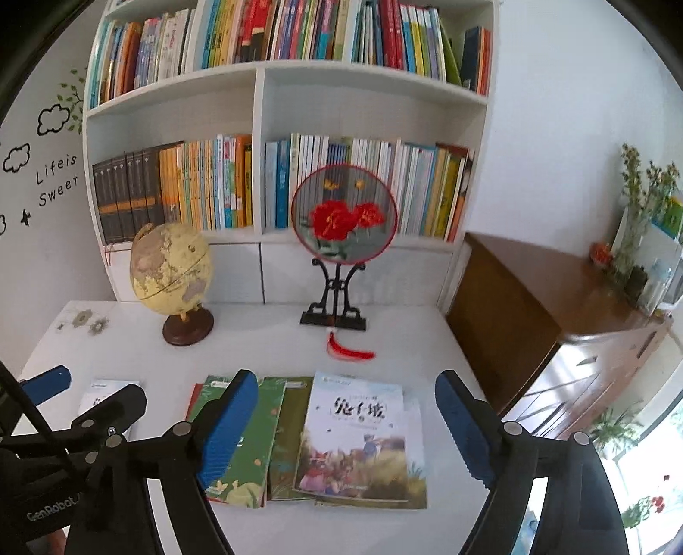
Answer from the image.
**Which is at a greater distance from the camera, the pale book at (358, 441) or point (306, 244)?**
point (306, 244)

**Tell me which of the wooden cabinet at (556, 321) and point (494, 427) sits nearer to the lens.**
point (494, 427)

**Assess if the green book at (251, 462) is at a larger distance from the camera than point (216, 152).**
nope

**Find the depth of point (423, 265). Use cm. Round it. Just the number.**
66

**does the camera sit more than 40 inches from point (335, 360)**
nope

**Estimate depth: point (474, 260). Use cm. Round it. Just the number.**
61

